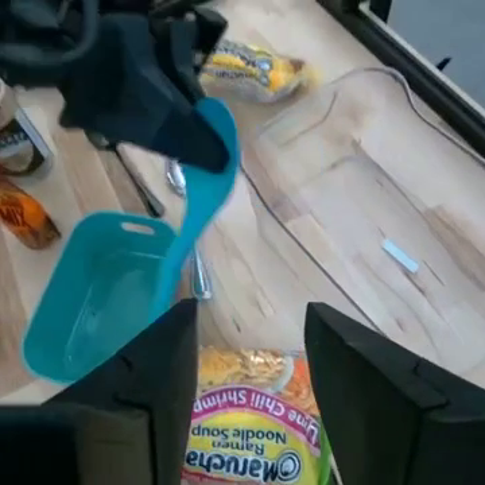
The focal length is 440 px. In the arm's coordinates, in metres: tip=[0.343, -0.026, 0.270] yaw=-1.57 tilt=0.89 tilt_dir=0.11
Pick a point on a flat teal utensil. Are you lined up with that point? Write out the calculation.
Flat teal utensil: at (196, 189)
Spot straight below the gripper: (271, 434)
Gap right in the image ≈ -0.028 m
Gap up in the image ≈ 0.090 m
Image right, in the arm's axes = (cos(yaw), sin(yaw)) = (cos(-1.57), sin(-1.57)) = (0.001, -1.000)
Image up, in the arm's axes = (-sin(yaw), cos(yaw)) = (1.000, 0.001)
Move = gap right × image right + gap up × image up = -0.028 × (0.001, -1.000) + 0.090 × (1.000, 0.001) = (0.090, 0.028) m
New position = tip + move = (0.343, -0.026) + (0.090, 0.028) = (0.433, 0.002) m
Length of the move = √(0.090² + 0.028²) = 0.094 m
Lined up (within 0.02 m)? 0.094 ≥ 0.02, so no
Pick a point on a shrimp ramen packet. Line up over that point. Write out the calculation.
Shrimp ramen packet: at (252, 425)
Spot straight below the gripper: (271, 434)
Gap right in the image ≈ -0.013 m
Gap up in the image ≈ 0.007 m
Image right, in the arm's axes = (cos(yaw), sin(yaw)) = (cos(-1.57), sin(-1.57)) = (0.001, -1.000)
Image up, in the arm's axes = (-sin(yaw), cos(yaw)) = (1.000, 0.001)
Move = gap right × image right + gap up × image up = -0.013 × (0.001, -1.000) + 0.007 × (1.000, 0.001) = (0.007, 0.013) m
New position = tip + move = (0.343, -0.026) + (0.007, 0.013) = (0.350, -0.013) m
Length of the move = √(0.007² + 0.013²) = 0.015 m
Lined up before the move (within 0.02 m)? 0.015 < 0.02, so yes
